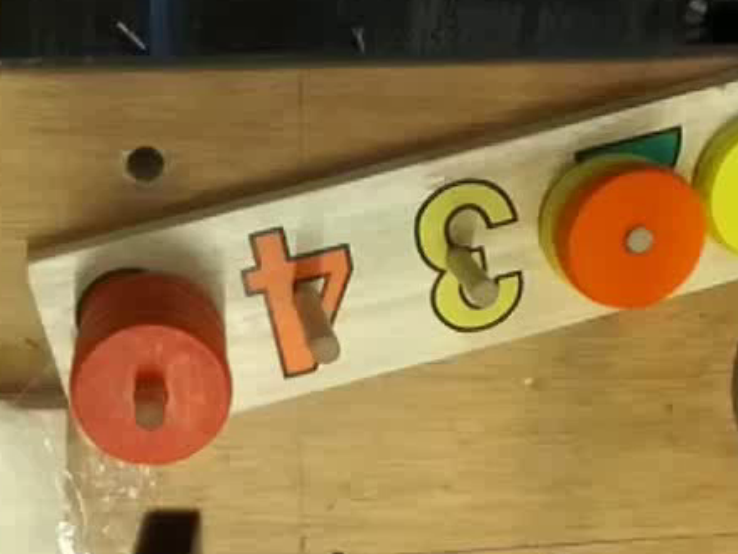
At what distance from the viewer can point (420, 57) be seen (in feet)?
1.061

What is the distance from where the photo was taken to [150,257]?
309 mm

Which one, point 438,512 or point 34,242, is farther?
point 438,512

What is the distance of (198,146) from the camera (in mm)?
317

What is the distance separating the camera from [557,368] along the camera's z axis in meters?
0.354

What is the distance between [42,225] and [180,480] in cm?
8.2

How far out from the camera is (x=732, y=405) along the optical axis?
36.7cm

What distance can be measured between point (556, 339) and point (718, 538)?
88 mm

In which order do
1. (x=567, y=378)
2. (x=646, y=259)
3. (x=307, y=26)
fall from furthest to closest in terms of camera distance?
(x=307, y=26) → (x=567, y=378) → (x=646, y=259)

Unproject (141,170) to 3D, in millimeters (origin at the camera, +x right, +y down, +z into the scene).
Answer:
(-58, -27, 316)

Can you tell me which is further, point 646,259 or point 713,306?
point 713,306

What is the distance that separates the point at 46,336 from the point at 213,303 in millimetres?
49

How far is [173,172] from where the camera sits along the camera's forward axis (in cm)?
31.7

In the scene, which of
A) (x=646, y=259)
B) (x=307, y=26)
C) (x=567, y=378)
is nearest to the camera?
(x=646, y=259)

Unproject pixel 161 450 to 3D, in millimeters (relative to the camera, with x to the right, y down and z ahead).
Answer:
(-48, 40, 279)

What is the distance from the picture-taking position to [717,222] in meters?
0.317

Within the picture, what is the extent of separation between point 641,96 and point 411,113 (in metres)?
0.059

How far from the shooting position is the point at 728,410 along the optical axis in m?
0.367

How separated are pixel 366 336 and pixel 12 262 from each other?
9.4cm

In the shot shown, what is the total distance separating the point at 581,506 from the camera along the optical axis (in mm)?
369

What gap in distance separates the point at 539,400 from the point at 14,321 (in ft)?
0.488

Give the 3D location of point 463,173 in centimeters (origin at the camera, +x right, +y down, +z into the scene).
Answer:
(2.3, -2.5, 31.4)

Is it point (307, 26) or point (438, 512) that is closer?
point (438, 512)
